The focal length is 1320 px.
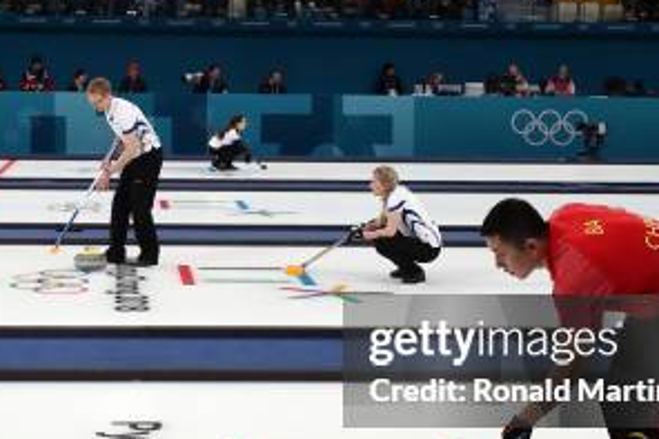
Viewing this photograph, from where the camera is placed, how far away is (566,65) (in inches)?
1063

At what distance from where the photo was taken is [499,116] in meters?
23.2

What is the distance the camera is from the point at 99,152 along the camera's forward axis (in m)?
21.9

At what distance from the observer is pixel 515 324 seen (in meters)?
8.09

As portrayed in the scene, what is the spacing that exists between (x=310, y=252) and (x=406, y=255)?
1.56 meters

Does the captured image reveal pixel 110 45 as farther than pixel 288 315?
Yes

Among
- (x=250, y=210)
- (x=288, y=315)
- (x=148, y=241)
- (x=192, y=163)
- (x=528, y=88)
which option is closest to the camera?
(x=288, y=315)

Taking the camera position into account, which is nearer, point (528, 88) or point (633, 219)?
point (633, 219)

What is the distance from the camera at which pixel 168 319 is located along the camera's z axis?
28.1ft

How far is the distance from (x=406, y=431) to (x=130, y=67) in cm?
1827

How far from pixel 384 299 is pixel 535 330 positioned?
2.51 metres

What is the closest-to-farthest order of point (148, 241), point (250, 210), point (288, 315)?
point (288, 315), point (148, 241), point (250, 210)

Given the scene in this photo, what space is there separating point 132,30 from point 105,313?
57.9 feet

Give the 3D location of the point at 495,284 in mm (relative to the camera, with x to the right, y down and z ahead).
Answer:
(1273, 498, 10347)

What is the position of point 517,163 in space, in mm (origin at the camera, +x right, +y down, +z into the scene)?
(3070, -914, 22009)

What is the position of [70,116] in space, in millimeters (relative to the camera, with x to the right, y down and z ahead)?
(-4372, -1729, 22046)

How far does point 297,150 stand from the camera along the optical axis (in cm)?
2257

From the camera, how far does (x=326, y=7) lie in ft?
86.6

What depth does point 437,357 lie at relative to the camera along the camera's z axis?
25.5 ft

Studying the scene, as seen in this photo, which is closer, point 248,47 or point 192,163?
point 192,163

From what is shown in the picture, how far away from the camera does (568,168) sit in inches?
837

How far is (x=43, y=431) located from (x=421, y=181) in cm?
1283

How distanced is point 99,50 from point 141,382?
19.6 metres
